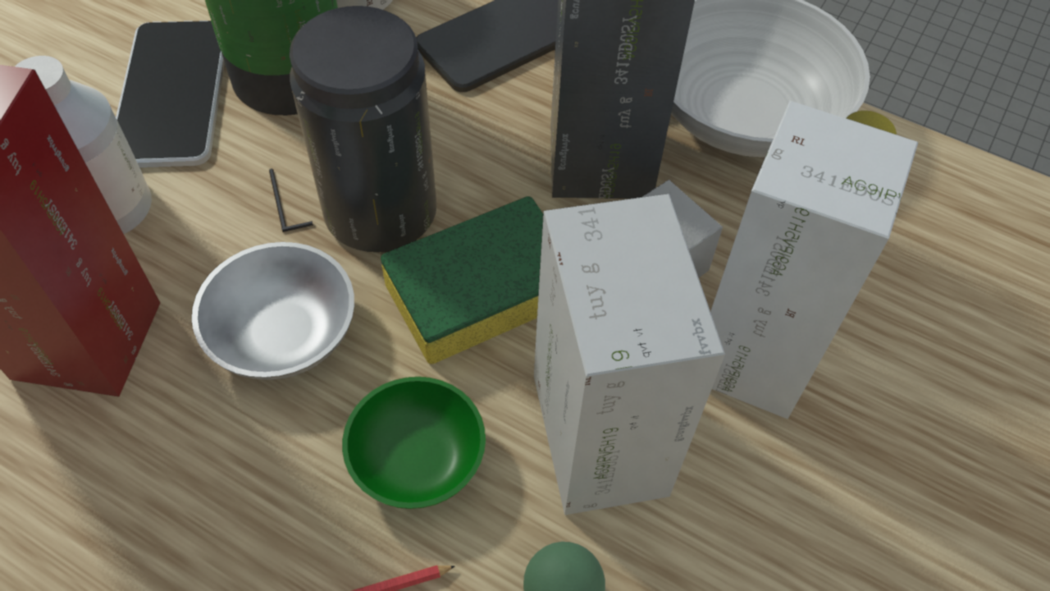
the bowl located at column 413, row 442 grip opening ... 3.2 inches
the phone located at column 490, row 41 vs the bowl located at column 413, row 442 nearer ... the bowl
